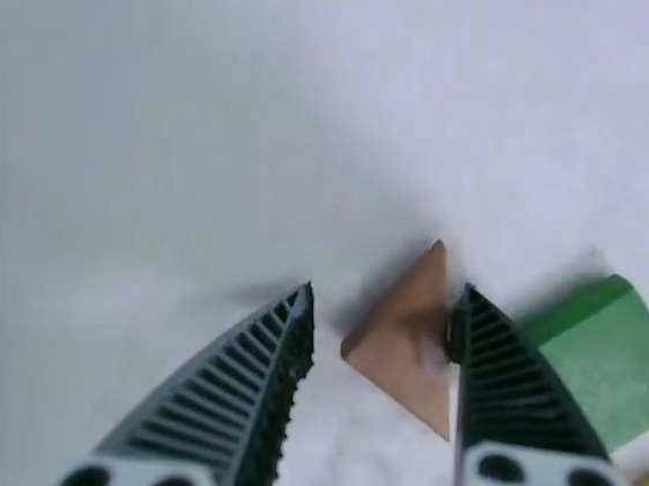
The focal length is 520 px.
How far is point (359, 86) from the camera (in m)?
0.114
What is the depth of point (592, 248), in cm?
12.5
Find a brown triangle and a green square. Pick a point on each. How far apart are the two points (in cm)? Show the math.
Brown triangle: pixel (401, 346), depth ~ 12.4 cm
Green square: pixel (606, 354), depth ~ 11.9 cm
Difference in the image plane ~ 4.6 cm
Depth difference = 12.4 - 11.9 = 0.5 cm
Distance = sqrt(difference in the image plane**2 + depth difference**2) = sqrt(4.6**2 + 0.5**2) = 4.6 cm
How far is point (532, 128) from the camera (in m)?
0.118
